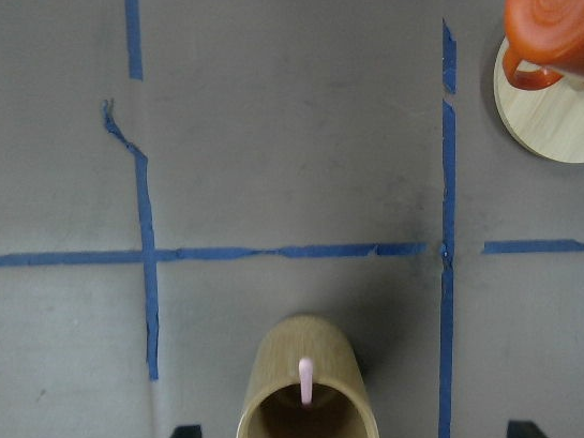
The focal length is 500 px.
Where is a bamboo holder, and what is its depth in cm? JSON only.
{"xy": [302, 346], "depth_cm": 32.1}
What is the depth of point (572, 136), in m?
0.370
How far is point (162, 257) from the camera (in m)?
0.390
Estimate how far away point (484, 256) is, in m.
0.393
